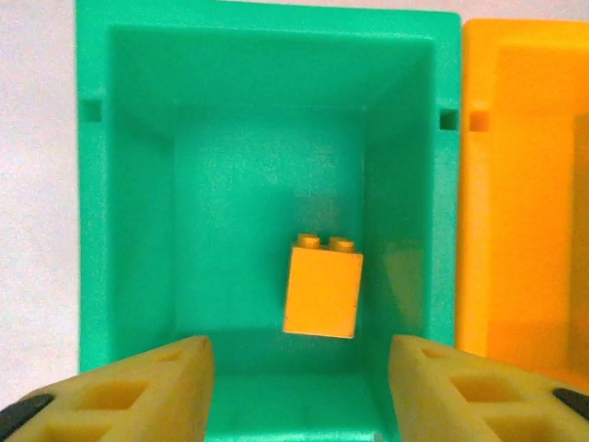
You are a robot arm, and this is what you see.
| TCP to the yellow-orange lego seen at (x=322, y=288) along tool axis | 59 millimetres |
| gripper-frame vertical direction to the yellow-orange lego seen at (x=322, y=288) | down |
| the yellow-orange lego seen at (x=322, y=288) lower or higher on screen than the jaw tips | higher |
